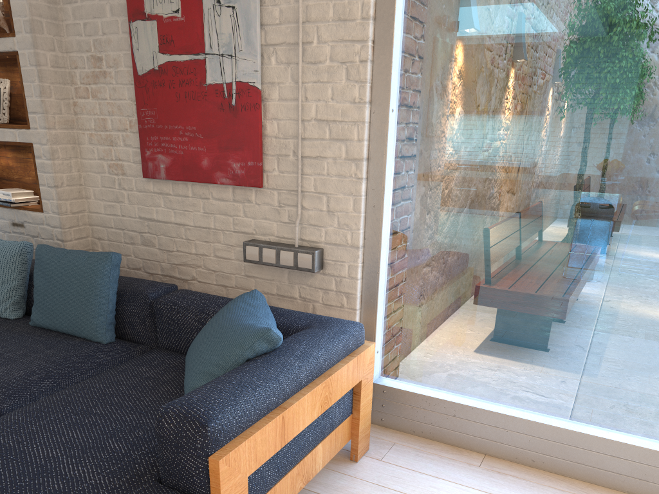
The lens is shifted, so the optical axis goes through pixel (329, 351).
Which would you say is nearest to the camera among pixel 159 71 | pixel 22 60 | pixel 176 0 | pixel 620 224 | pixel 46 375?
pixel 620 224

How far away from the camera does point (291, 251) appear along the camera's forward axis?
2.60m

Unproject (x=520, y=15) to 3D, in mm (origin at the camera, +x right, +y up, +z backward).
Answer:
(692, 1217, -2029)

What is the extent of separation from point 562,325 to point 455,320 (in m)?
0.45

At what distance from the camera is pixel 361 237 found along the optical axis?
8.22 ft

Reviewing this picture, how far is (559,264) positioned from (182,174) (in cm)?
183

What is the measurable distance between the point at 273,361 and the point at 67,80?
2.21m

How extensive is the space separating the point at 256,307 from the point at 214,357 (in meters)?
0.38

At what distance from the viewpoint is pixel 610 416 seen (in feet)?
7.65

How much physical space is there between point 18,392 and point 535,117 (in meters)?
2.23

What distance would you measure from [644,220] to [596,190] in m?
0.20

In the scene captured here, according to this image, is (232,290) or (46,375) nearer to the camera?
(46,375)

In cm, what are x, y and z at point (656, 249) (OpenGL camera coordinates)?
(120, 37, -206)

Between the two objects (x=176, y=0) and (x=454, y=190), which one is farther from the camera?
(x=176, y=0)

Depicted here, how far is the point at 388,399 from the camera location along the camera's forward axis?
2741 mm

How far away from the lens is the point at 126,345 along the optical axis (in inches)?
104

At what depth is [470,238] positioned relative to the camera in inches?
93.3

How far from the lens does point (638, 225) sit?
2.06m

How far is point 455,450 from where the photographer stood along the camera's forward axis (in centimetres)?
262

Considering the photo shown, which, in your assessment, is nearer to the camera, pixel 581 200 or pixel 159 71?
pixel 581 200

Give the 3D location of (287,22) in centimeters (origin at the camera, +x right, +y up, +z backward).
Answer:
(-17, 137, -234)

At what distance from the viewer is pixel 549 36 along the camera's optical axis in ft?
6.59

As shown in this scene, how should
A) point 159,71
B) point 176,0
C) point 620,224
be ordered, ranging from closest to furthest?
point 620,224 → point 176,0 → point 159,71
